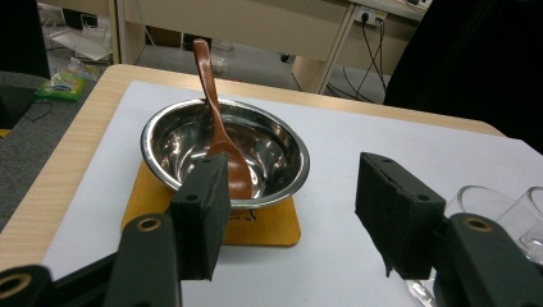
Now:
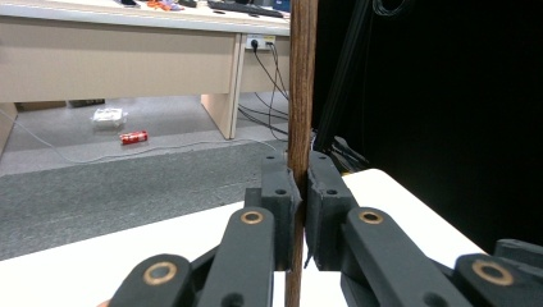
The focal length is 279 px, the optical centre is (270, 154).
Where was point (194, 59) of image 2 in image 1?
[305, 20]
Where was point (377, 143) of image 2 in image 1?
hidden
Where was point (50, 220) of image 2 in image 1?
hidden
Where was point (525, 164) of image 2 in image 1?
out of view
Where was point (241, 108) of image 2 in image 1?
[328, 84]
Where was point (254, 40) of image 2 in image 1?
[365, 13]
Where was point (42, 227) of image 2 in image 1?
hidden
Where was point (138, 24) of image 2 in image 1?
out of view
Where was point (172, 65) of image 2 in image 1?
[284, 22]
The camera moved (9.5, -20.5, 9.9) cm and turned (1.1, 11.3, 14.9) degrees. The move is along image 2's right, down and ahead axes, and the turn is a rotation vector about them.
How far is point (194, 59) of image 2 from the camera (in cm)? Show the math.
Same point in image 1: (305, 20)
Lens distortion: small
With the camera's turn undone = (305, 20) rotated by (-1.1, -11.3, -14.9) degrees = (215, 28)
Disparity in y = 28 - 59 = -31 px
Pixels from centre = 28 - 154 = -126 px
Depth = (focal length * move down - pixels from centre * move ahead) / disparity = (279 * (-20.5) - (-126) * 9.9) / (-31) = (-5719.5 - (-1247.4)) / (-31) = -4472.1 / (-31) = 144.3 cm
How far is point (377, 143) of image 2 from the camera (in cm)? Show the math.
Same point in image 1: hidden, so can't triangulate
Depth ~ 144.2 cm
